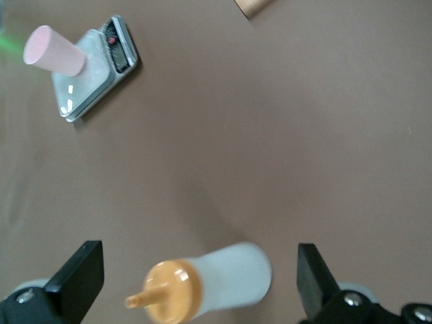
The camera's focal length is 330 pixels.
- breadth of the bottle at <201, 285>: 52 mm
